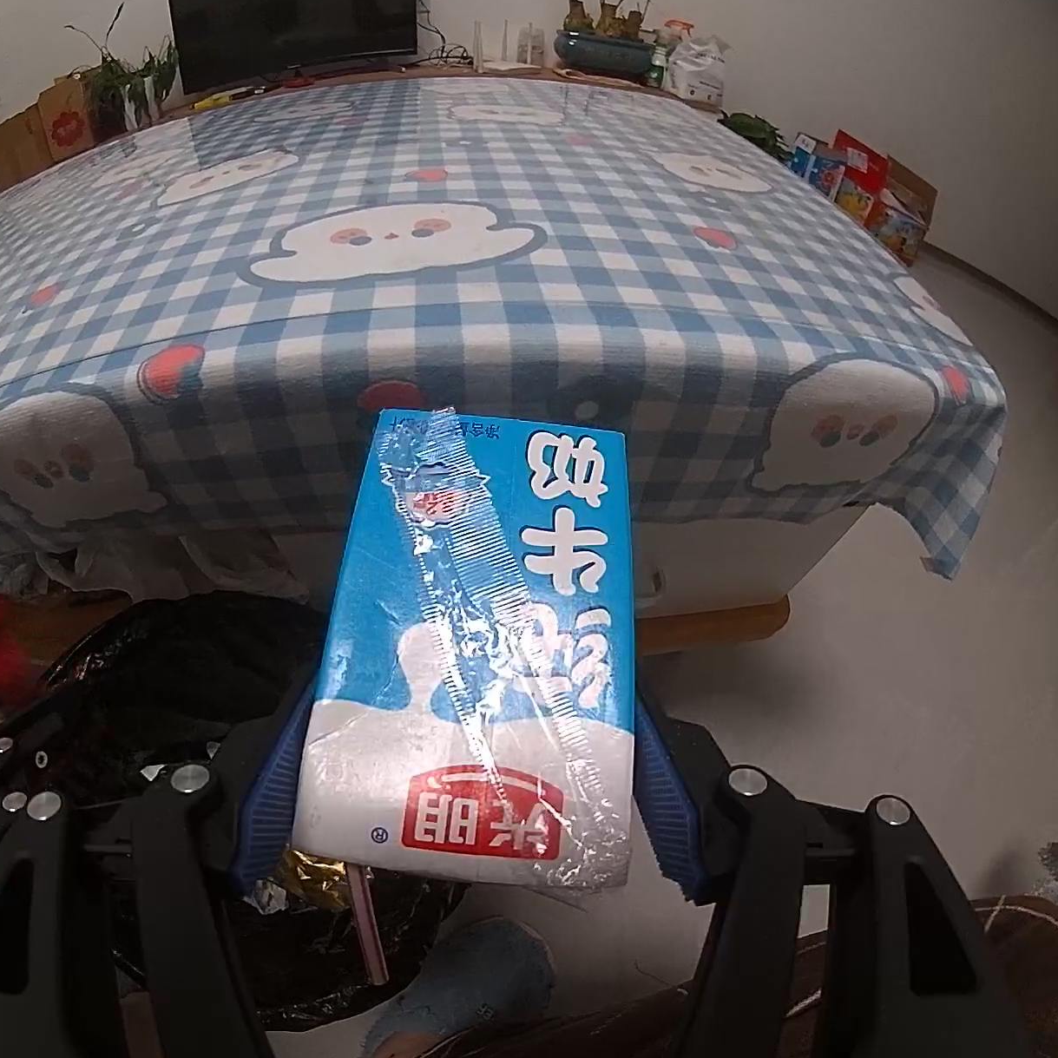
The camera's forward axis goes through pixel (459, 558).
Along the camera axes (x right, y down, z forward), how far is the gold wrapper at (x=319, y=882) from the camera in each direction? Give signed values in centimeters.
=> (-13.4, 29.3, 37.8)
